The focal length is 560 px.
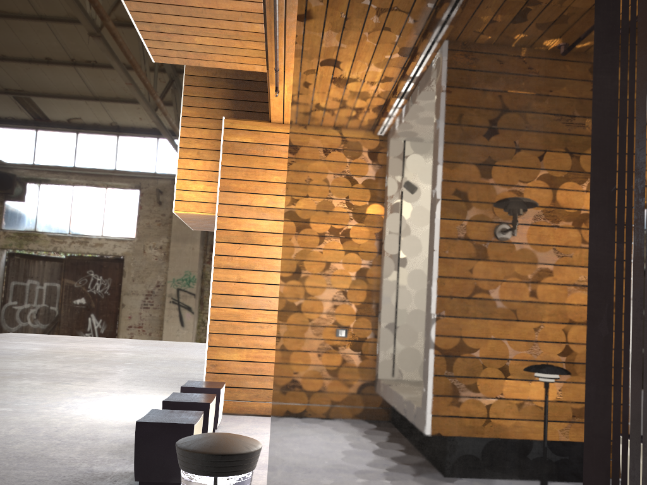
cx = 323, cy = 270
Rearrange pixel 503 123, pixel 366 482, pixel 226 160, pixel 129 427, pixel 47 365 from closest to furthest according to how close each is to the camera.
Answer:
pixel 366 482 → pixel 503 123 → pixel 129 427 → pixel 226 160 → pixel 47 365

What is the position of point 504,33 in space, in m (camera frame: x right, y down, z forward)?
(0.46, -0.60, 1.42)

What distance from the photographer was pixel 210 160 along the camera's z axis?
7.04 m

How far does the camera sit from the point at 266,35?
4.07m

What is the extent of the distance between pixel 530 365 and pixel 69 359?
395 inches

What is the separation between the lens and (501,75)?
55.5 inches

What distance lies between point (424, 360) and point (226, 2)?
123 inches

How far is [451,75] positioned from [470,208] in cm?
34

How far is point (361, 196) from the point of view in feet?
4.46

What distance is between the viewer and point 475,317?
1.36 meters

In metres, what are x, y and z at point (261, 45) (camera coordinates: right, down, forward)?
(-0.46, -1.69, 4.18)

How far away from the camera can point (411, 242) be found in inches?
53.6

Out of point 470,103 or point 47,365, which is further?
point 47,365

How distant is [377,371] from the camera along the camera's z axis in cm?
133

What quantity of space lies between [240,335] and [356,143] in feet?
15.0

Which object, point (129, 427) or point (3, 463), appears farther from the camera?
point (129, 427)

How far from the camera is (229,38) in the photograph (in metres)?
4.10

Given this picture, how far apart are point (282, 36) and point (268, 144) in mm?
1941

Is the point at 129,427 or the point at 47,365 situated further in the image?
the point at 47,365

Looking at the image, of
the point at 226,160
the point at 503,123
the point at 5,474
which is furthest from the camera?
the point at 226,160

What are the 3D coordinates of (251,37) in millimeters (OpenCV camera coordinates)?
(-527, -1697, 4075)

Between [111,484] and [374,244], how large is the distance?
2.79 metres

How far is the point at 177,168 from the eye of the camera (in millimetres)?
6992
